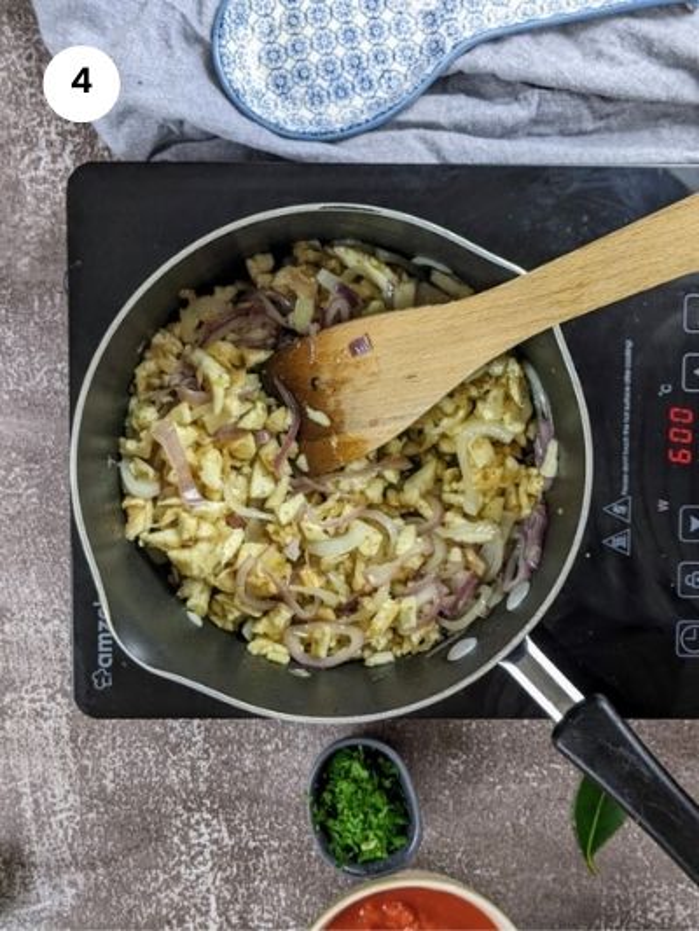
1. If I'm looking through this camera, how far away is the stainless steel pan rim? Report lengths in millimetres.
Roughly 822 millimeters.
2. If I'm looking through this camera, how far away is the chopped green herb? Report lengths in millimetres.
Roughly 947 millimeters.
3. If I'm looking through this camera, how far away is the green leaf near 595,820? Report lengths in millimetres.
Roughly 953 millimeters.
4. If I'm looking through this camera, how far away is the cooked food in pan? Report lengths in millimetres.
Roughly 852 millimeters.
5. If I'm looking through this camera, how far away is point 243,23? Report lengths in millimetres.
Roughly 896 millimeters.
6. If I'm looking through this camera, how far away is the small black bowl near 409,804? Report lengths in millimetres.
Roughly 942 millimeters.
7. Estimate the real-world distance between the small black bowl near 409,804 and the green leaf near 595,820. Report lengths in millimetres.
Around 95 millimeters.
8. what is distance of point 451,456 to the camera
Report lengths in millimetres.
Roughly 860 millimeters from the viewpoint.
